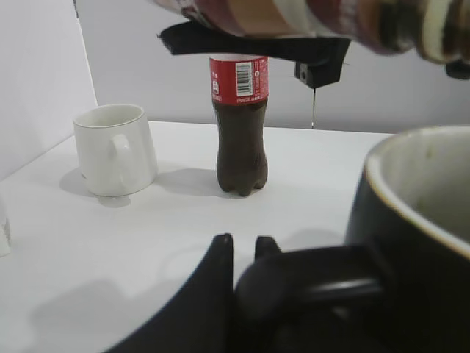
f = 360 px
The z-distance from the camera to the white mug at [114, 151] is 40.2 cm.
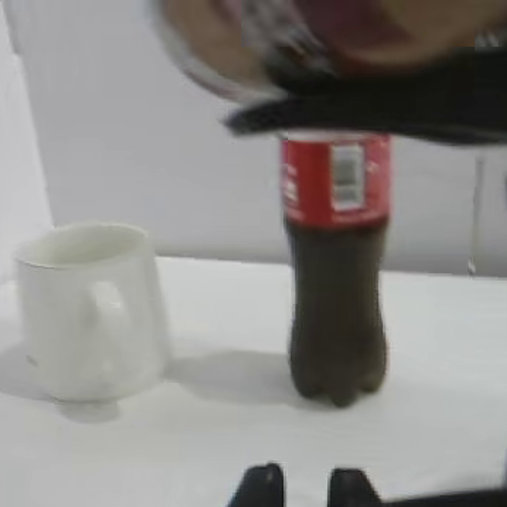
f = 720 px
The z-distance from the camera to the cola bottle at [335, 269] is 40.1 cm.
